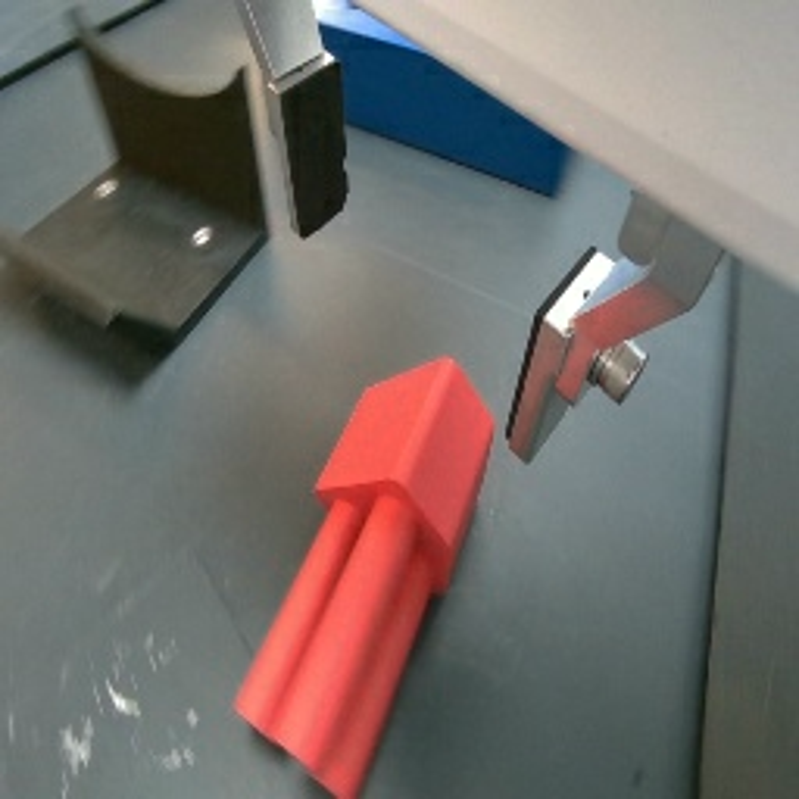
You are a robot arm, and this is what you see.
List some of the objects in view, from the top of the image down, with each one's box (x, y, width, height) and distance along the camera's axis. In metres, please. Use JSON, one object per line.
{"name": "blue box", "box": [318, 9, 250, 188], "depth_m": 0.328}
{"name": "black metal bracket", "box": [0, 16, 268, 330], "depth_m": 0.274}
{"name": "red plastic block", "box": [237, 359, 256, 440], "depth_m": 0.145}

